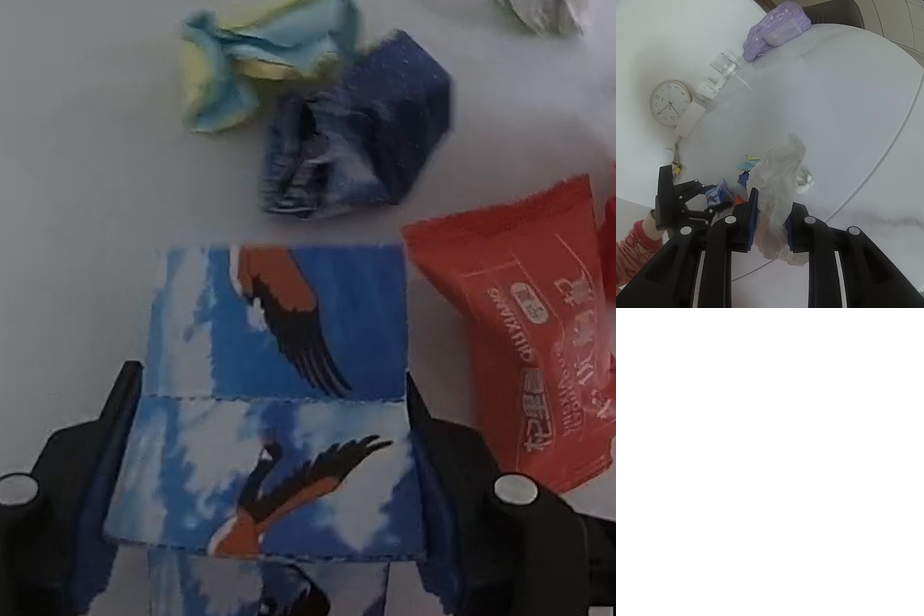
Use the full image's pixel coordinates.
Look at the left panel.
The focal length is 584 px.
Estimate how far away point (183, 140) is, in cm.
16.5
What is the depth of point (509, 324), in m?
0.12
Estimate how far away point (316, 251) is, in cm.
10.7
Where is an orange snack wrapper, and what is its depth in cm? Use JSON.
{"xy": [532, 345], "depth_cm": 11.8}
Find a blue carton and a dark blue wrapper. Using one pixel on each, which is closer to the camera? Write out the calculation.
Blue carton: at (272, 374), depth ≈ 9.8 cm
Dark blue wrapper: at (356, 129), depth ≈ 14.0 cm
Compare the depths: 9.8 < 14.0
Closer: blue carton
